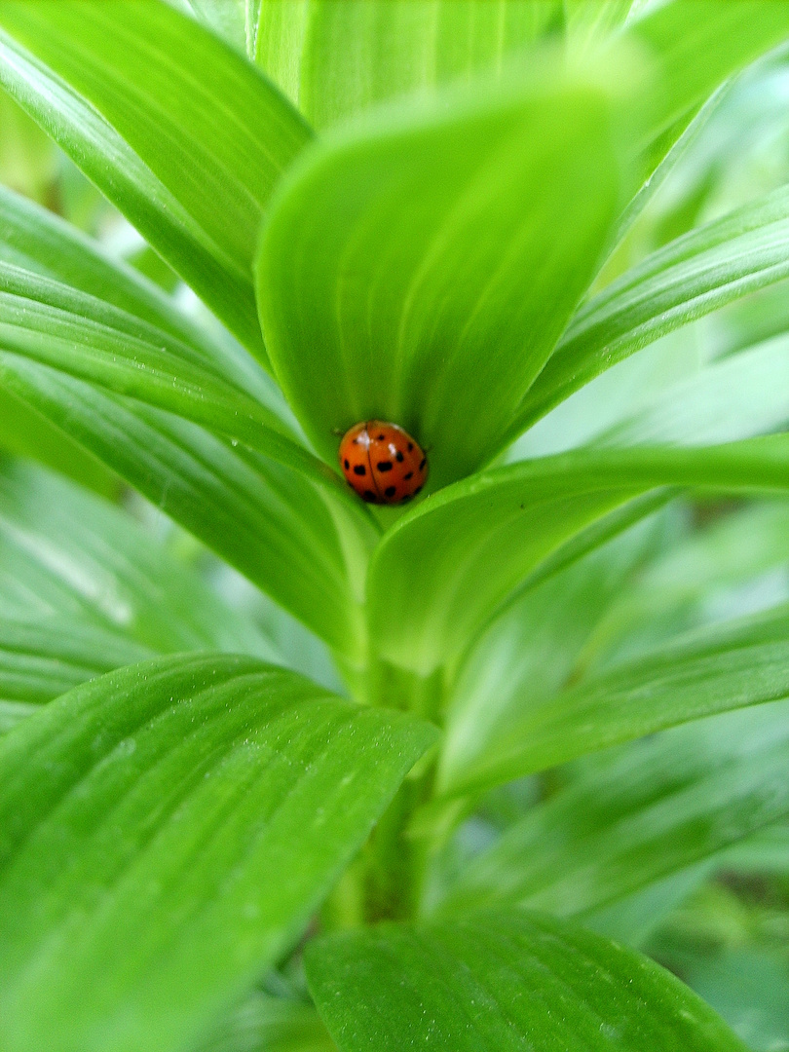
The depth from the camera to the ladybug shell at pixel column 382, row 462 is 8.1 cm.
